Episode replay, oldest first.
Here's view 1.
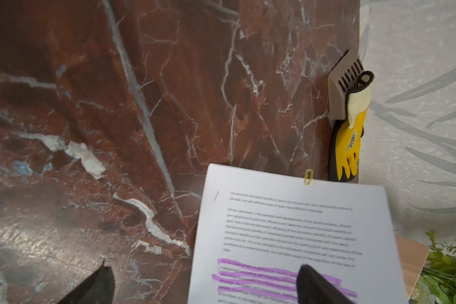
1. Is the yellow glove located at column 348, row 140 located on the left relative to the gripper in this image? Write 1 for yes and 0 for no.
0
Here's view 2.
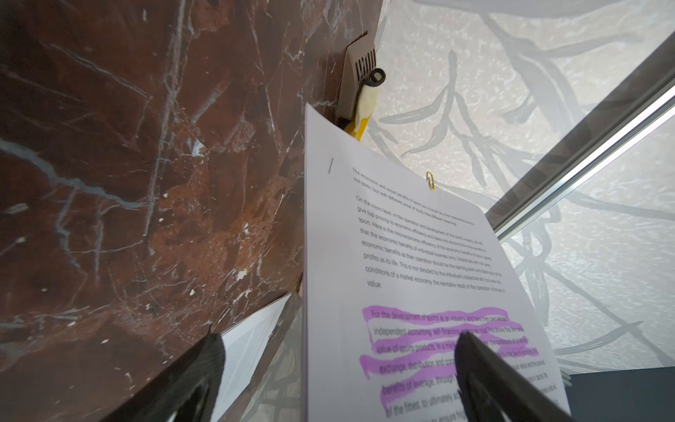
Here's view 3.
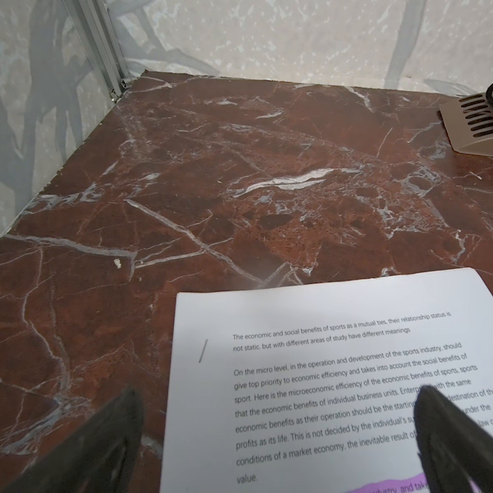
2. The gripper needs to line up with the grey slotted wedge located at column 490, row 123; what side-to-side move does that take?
About 220 mm to the right.
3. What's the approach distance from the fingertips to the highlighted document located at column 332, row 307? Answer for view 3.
Approx. 85 mm.
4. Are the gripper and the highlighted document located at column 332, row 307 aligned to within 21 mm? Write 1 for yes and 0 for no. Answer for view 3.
0
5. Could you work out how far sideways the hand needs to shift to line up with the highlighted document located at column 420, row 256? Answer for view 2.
My estimate is 62 mm to the right.
